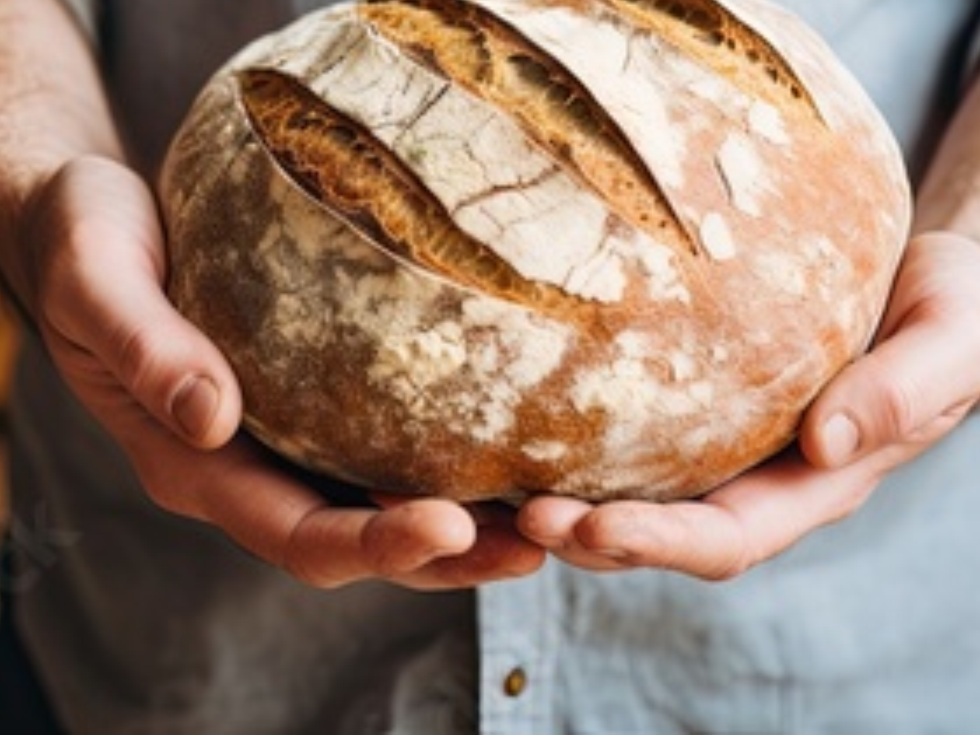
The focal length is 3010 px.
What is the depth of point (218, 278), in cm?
88.4
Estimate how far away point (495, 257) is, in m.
0.856
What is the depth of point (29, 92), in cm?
99.9
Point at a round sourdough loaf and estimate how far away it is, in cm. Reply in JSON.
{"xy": [533, 232], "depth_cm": 85.6}
